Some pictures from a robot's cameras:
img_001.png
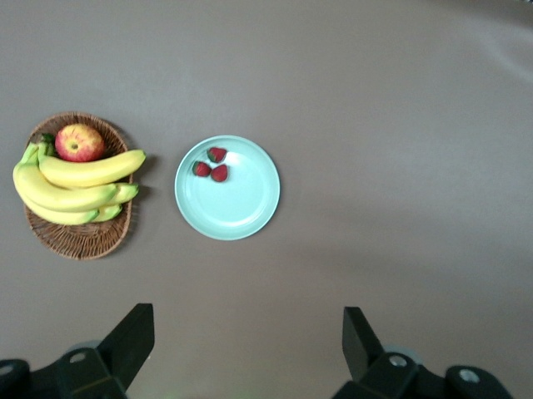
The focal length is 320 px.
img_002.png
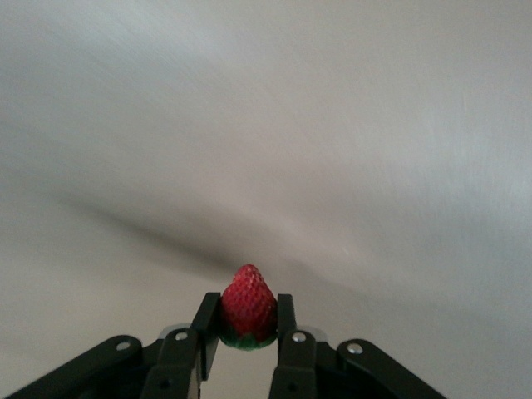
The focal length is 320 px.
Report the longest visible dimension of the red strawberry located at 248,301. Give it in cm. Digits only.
4.0
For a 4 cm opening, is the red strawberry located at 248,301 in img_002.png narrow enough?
Yes.
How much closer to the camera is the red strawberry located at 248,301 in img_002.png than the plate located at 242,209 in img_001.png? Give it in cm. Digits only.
48.7
